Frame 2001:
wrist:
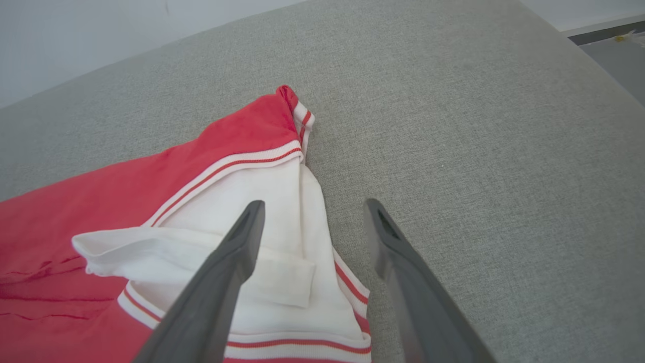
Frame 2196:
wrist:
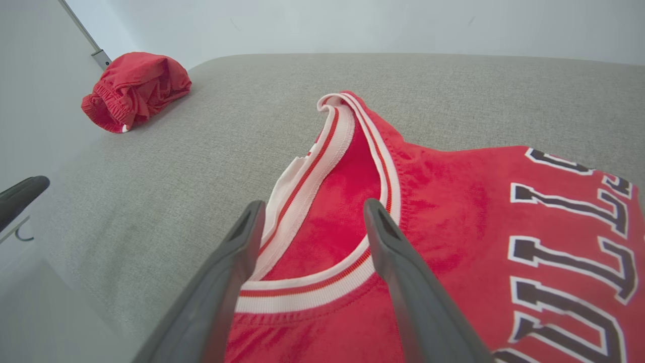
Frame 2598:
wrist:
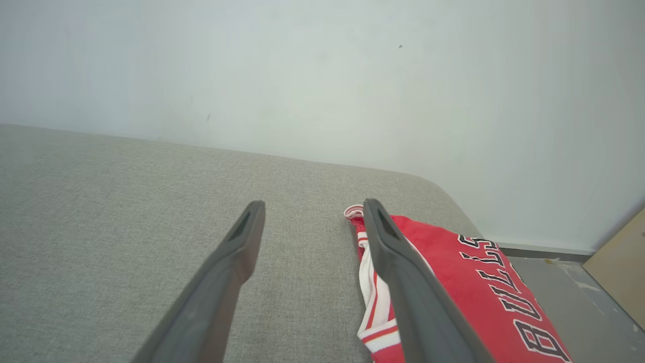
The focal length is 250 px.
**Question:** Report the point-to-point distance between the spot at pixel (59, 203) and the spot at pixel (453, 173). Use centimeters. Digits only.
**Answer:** 71.7

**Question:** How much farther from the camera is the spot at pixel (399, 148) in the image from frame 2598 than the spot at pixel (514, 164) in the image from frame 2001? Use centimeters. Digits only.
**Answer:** 41.2

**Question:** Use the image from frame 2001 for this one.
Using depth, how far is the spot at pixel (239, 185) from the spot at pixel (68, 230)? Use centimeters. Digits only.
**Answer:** 15.1

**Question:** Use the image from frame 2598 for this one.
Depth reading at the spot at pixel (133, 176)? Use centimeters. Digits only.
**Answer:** 30.9

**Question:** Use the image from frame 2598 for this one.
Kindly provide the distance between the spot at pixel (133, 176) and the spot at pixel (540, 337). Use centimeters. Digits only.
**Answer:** 46.5

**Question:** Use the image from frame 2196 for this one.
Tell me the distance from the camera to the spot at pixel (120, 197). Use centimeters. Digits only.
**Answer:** 29.3

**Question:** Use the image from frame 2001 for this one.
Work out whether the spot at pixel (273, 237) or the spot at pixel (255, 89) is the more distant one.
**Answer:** spot at pixel (255, 89)

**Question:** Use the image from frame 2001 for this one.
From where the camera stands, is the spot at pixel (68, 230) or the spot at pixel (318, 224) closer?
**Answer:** spot at pixel (318, 224)

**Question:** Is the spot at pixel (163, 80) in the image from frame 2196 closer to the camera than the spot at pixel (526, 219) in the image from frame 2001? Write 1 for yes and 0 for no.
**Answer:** 0

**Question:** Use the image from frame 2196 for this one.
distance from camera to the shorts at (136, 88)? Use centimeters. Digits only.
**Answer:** 33.8

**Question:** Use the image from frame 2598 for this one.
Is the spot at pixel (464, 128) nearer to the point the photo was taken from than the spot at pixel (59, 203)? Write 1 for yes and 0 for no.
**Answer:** 0

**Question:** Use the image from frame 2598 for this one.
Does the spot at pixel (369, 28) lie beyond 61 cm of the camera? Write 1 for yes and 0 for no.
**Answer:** 0

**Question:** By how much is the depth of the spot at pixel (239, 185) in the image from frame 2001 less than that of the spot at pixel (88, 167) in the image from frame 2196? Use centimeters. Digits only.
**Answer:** 19.4

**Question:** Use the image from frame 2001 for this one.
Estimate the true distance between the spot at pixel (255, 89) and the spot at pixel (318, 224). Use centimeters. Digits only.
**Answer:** 15.6

